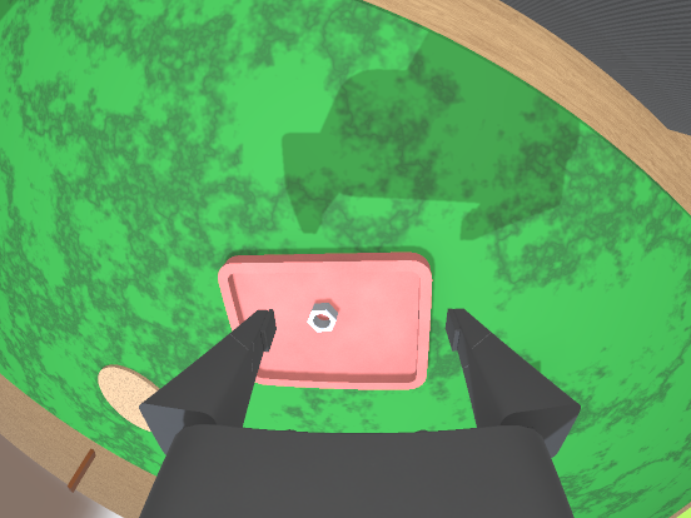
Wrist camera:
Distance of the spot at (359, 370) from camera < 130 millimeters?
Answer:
no
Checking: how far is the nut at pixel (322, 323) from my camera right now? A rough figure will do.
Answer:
228 millimeters
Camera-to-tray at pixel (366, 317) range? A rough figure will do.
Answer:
227 millimeters
